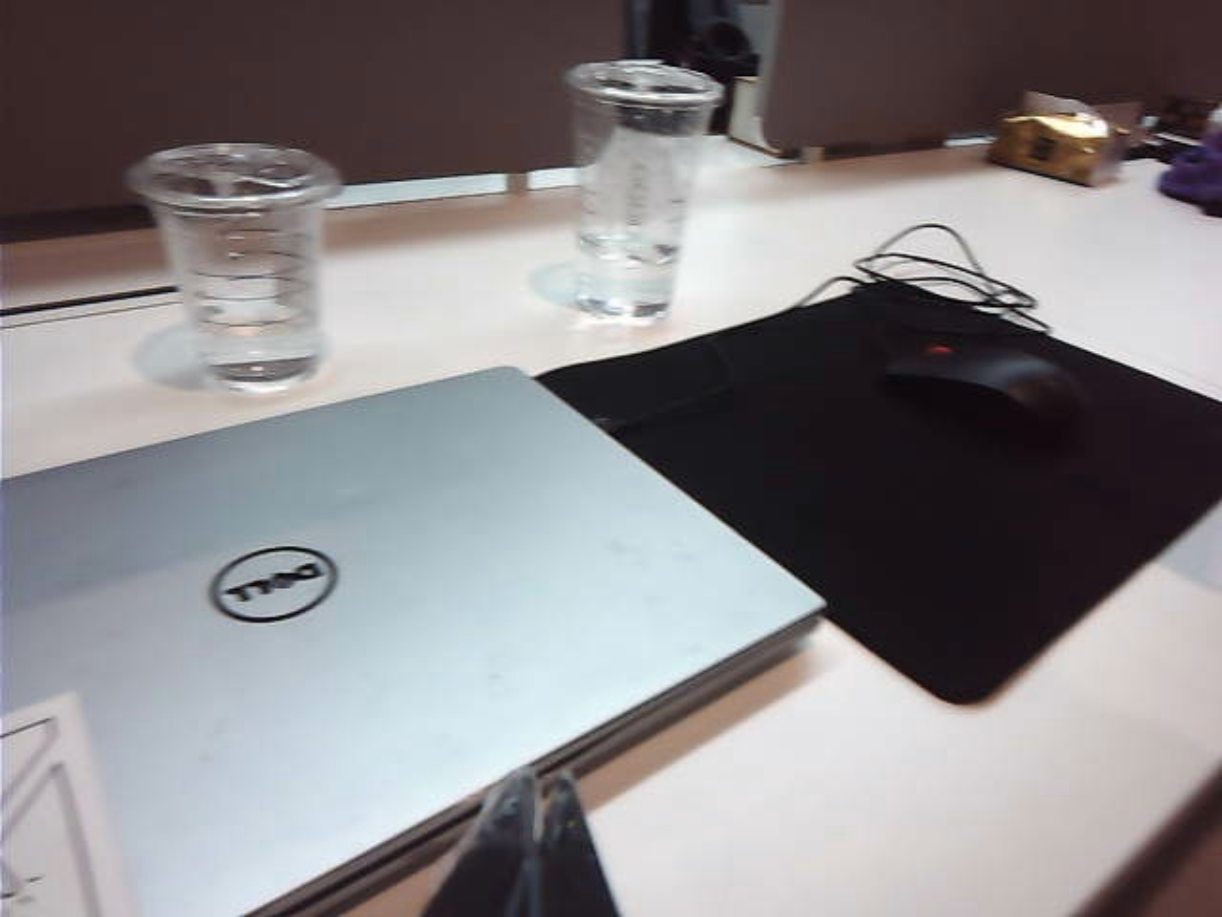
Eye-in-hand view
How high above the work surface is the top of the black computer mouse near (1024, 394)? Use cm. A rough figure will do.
approximately 3 cm
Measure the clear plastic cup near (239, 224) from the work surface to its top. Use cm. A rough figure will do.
approximately 11 cm
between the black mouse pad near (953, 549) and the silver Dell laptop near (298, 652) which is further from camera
the black mouse pad
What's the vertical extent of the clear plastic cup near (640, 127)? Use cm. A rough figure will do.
approximately 15 cm
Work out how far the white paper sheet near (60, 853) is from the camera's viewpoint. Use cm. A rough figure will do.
approximately 21 cm
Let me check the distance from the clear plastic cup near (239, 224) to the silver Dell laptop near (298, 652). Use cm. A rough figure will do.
approximately 23 cm
